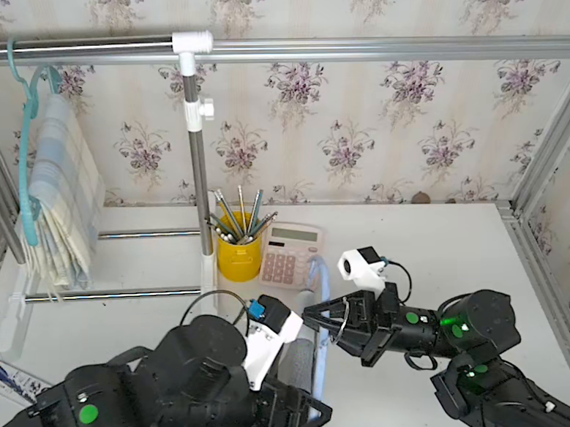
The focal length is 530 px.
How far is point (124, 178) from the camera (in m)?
1.219
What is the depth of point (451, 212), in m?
1.248
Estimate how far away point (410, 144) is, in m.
1.166
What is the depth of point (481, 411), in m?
0.597
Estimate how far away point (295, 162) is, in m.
1.200
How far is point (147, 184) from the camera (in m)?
1.226
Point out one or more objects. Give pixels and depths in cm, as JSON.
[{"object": "teal plastic hanger", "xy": [33, 206], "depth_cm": 77.5}, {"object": "blue cream plaid scarf", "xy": [67, 199], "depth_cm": 84.9}, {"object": "yellow pencil cup", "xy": [235, 262], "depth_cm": 103.5}, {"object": "pink calculator", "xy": [287, 248], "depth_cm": 112.1}, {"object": "bundle of pencils", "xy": [240, 224], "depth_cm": 106.9}]
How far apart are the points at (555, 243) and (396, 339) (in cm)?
75.2
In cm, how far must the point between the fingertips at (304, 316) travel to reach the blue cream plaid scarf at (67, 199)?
44.3
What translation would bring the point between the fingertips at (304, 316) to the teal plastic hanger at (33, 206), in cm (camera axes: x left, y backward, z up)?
37.9, -13.6, 14.4
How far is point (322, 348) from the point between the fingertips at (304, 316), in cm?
4.5
